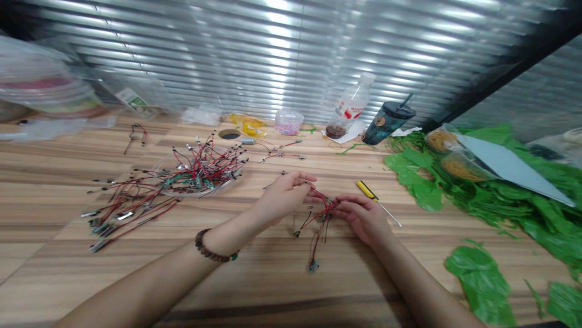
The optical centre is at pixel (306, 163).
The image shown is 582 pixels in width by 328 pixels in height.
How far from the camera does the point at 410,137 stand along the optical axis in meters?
0.549

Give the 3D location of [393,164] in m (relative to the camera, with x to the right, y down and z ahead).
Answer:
(0.255, 0.003, 0.423)

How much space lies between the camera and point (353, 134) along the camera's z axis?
1.619ft

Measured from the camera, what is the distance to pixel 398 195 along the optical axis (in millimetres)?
354

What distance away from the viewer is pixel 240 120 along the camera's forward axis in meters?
0.452

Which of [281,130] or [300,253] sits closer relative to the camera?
[300,253]

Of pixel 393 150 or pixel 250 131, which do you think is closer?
pixel 250 131

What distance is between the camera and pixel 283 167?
1.186 feet

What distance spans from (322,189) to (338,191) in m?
0.042

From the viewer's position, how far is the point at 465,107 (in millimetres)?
461

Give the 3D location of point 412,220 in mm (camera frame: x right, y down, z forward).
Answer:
(229, 165, 312)

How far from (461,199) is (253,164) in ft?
1.797

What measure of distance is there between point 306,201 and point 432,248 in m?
0.272

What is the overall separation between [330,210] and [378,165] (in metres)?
0.241

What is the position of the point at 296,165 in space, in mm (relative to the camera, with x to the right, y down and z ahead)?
(-27, 7, 374)

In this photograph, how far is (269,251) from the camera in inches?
9.24

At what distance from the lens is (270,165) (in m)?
0.360

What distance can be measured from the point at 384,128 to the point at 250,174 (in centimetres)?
41.2

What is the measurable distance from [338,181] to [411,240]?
200 millimetres

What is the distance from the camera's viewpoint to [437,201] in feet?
1.172
